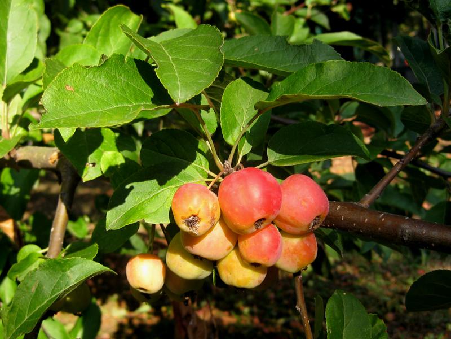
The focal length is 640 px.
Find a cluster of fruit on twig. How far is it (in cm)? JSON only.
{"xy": [236, 233], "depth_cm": 31.8}
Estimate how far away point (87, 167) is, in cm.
37.5
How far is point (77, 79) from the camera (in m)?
0.291
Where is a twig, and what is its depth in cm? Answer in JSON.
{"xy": [62, 207], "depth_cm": 42.7}
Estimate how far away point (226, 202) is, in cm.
29.7
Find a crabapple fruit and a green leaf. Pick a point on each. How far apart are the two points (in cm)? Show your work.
Crabapple fruit: pixel (249, 200), depth: about 28.8 cm
Green leaf: pixel (344, 86), depth: about 28.7 cm
Difference in the image plane: about 6.7 cm
Depth difference = 28.8 - 28.7 = 0.1 cm
Distance = sqrt(difference in the image plane^2 + depth difference^2) = sqrt(6.7^2 + 0.1^2) = 6.7 cm
